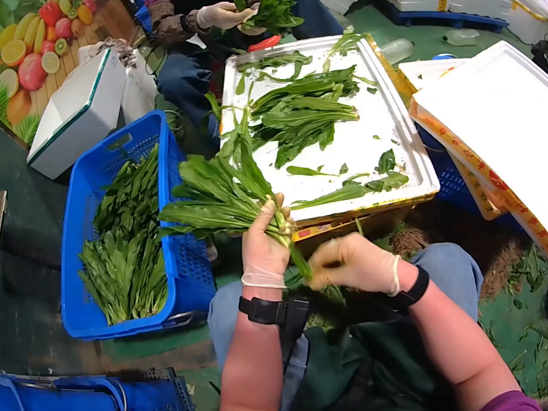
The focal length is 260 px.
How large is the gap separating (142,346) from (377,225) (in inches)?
37.17

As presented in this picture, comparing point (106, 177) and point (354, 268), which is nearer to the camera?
point (354, 268)

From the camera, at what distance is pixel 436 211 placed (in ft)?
2.148

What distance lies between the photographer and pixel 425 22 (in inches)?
48.85

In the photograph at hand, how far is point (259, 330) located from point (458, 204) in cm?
66.0

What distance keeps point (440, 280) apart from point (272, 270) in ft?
0.836

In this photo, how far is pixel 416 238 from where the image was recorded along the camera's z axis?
2.145 ft

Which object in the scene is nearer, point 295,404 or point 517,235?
point 295,404

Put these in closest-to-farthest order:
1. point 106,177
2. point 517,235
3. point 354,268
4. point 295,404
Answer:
point 354,268, point 295,404, point 517,235, point 106,177

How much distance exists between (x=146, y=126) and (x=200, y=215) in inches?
20.57

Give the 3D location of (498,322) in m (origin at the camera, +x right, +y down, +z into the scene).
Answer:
(0.728, 0.389, 0.561)

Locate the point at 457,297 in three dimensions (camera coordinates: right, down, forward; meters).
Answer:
(0.267, 0.137, 0.302)

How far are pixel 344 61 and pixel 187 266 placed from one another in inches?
28.36

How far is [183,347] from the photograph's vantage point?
0.809 metres

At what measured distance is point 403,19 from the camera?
1.206 metres

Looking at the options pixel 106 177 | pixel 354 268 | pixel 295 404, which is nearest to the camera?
pixel 354 268

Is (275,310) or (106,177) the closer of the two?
(275,310)

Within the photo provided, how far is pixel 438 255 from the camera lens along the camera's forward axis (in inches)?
13.66

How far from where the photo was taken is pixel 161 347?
2.650 ft

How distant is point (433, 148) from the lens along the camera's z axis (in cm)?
52.4

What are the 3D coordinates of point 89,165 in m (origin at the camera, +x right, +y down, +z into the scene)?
(-0.632, -0.135, 0.728)

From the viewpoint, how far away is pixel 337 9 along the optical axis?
4.214 feet

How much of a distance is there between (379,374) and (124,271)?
2.108 feet
